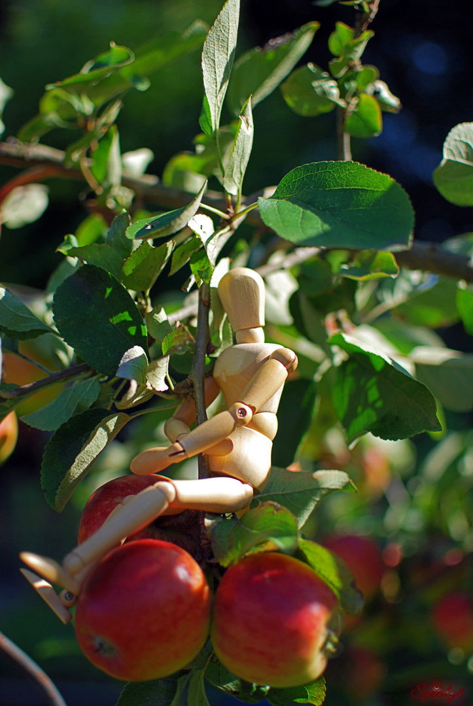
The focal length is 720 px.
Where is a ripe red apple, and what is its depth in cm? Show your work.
Location: (143, 611)
Edge pixels: (106, 672), (180, 548)
Apparent span = √((180 − 106)² + (672 − 548)²) = 144 px
Physical span ≈ 5.7 cm
Distance from the camera = focal length × physical span / apparent span = 720 × 5.7 / 144 = 28.5 cm
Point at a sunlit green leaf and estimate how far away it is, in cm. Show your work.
Location: (340, 208)
Edge pixels: (258, 200), (412, 215)
Apparent span = √((412 − 258)² + (215 − 200)²) = 155 px
Physical span ≈ 7.0 cm
Distance from the camera = focal length × physical span / apparent span = 720 × 7.0 / 155 = 32.5 cm
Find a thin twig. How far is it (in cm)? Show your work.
Location: (201, 367)
Edge pixels: (199, 477), (202, 282)
Apparent span = √((202 − 199)² + (477 − 282)²) = 195 px
Physical span ≈ 9.3 cm
Distance from the camera = focal length × physical span / apparent span = 720 × 9.3 / 195 = 34.3 cm
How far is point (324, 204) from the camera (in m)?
0.335
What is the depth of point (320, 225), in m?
0.320
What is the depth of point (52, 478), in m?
0.344
